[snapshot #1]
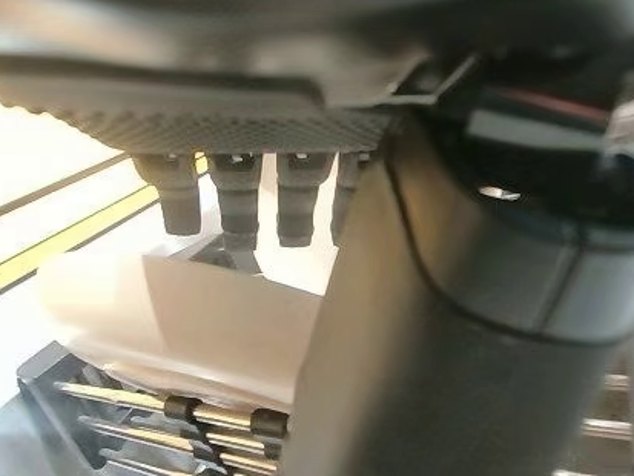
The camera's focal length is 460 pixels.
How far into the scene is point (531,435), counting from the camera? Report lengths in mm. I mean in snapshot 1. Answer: The depth is 65 mm.
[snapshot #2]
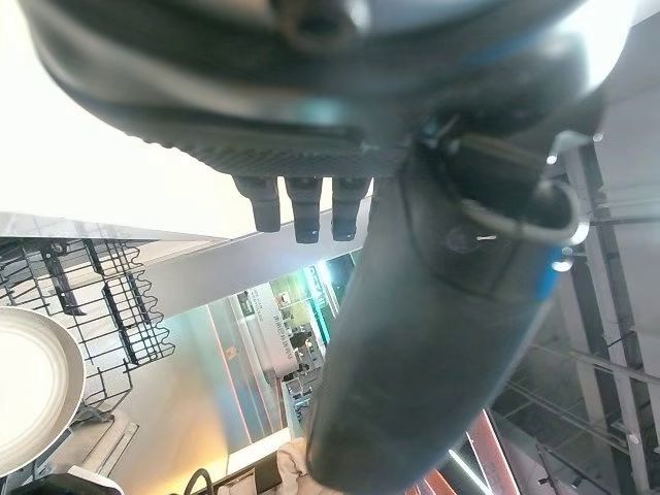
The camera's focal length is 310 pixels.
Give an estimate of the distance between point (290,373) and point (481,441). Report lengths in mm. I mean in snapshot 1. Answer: Around 62 mm, point to point.
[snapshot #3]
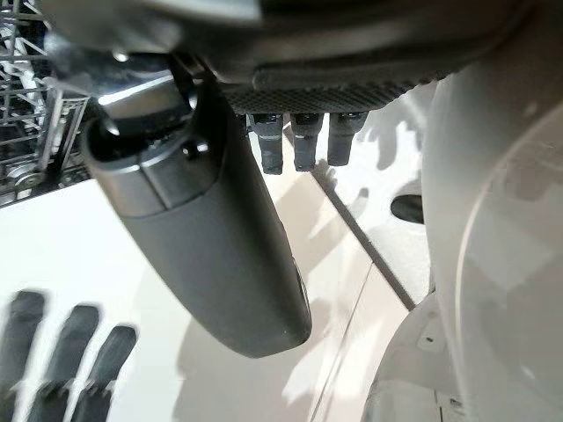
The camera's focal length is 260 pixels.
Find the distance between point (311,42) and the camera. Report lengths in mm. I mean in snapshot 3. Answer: Roughly 47 mm.
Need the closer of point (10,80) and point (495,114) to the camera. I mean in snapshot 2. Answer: Pretty sure it's point (495,114).
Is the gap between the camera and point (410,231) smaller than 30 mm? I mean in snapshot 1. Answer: no
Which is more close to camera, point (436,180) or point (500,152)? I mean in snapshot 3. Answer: Point (500,152) is the nearer one.
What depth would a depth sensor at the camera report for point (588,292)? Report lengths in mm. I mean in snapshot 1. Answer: It's about 55 mm away.
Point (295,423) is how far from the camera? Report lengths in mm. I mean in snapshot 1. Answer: About 95 mm from the camera.
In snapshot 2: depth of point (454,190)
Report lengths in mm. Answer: Approximately 56 mm.
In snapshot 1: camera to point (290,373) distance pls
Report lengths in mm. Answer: Roughly 120 mm.
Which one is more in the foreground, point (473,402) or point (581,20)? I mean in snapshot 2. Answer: Point (581,20), by the look of it.
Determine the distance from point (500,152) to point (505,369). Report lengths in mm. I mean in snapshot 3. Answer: Around 57 mm.
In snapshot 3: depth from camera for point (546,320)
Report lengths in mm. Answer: Looks like 64 mm.
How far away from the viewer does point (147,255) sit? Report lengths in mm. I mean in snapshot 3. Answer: Roughly 61 mm from the viewpoint.
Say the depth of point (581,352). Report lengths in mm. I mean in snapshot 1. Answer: About 59 mm.
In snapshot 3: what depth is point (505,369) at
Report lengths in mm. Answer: Around 69 mm.
